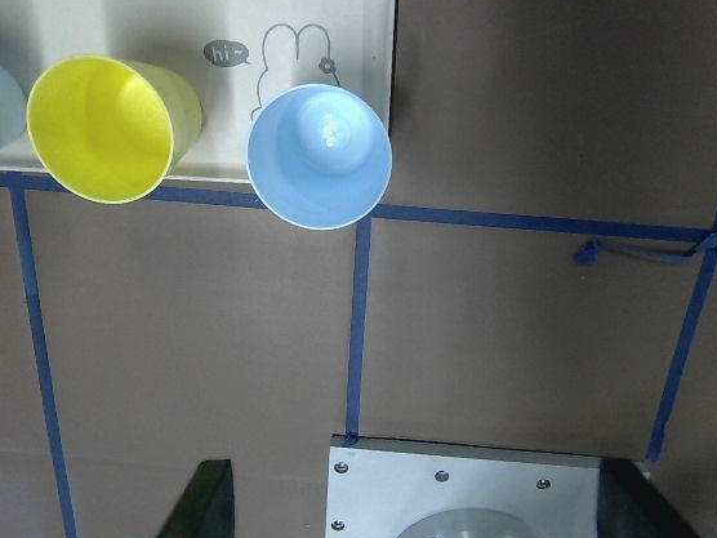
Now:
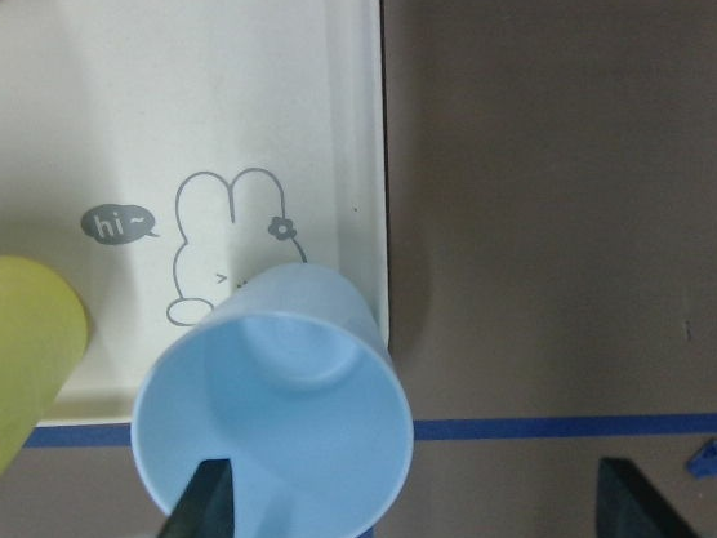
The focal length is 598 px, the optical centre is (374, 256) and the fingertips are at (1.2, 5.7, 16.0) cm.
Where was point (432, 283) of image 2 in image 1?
[419, 112]
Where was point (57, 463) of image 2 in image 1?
[172, 212]
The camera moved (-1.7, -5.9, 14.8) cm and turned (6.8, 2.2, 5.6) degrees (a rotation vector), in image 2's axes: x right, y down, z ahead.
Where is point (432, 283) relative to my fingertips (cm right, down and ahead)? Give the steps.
In image 1: (419, 112)
Lens distortion: small
Without the rotation = (419, 112) rotated by (-6.8, -2.2, -5.6) degrees = (385, 183)
Disparity in y = 183 - 283 = -100 px
Pixels from centre = 183 - 256 = -73 px
Depth = (focal length × move down - pixels from centre × move ahead) / disparity = (598 × (-5.9) - (-73) × 14.8) / (-100) = (-3528.2 - (-1080.4)) / (-100) = -2447.8 / (-100) = 24.5 cm
Right of the camera = (x - centre x) × depth / focal length = (432 - 374) × 24.5 / 598 = 2.4 cm
Down from the camera = (y - centre y) × depth / focal length = (283 - 256) × 24.5 / 598 = 1.1 cm
From the fingertips = (right, down, depth) - fingertips = (2.4, 1.1, 24.5) - (1.2, 5.7, 16.0) = (1.2, -4.6, 8.5) cm
Would the fingertips close on that exact spot? no
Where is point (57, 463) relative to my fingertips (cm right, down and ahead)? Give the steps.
In image 1: (172, 212)
Lens distortion: small
Without the rotation = (172, 212) rotated by (-6.8, -2.2, -5.6) degrees = (146, 304)
Disparity in y = 304 - 463 = -159 px
Pixels from centre = 304 - 256 = 48 px
Depth = (focal length × move down - pixels from centre × move ahead) / disparity = (598 × (-5.9) - 48 × 14.8) / (-159) = (-3528.2 - 710.4) / (-159) = -4238.6 / (-159) = 26.7 cm
Right of the camera = (x - centre x) × depth / focal length = (57 - 374) × 26.7 / 598 = -14.2 cm
Down from the camera = (y - centre y) × depth / focal length = (463 - 256) × 26.7 / 598 = 9.2 cm
From the fingertips = (right, down, depth) - fingertips = (-14.2, 9.2, 26.7) - (1.2, 5.7, 16.0) = (-15.4, 3.5, 10.7) cm
Would the fingertips close on that exact spot? no
